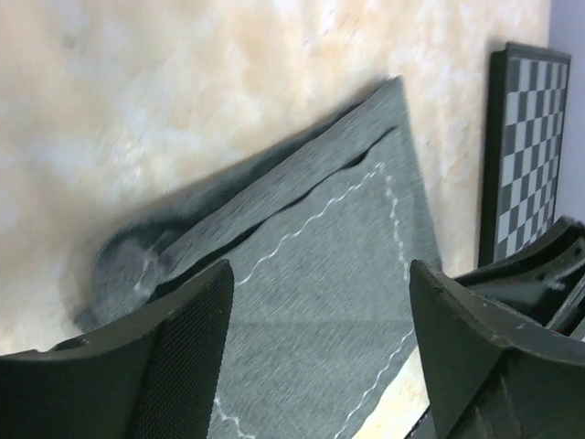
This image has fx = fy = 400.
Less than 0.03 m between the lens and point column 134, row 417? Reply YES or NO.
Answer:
NO
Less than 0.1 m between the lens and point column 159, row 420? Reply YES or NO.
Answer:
YES
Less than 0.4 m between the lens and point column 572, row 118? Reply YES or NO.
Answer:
NO
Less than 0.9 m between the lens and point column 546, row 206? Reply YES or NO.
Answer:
YES
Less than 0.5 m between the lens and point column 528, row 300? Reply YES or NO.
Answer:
YES
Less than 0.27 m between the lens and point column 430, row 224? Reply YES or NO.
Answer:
NO
